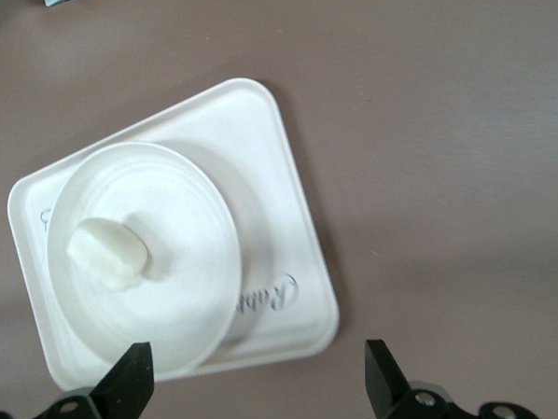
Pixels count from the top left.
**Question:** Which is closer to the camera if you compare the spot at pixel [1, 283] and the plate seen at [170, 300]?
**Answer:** plate seen at [170, 300]

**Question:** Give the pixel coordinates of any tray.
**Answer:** [275, 167]

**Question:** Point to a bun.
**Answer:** [107, 253]

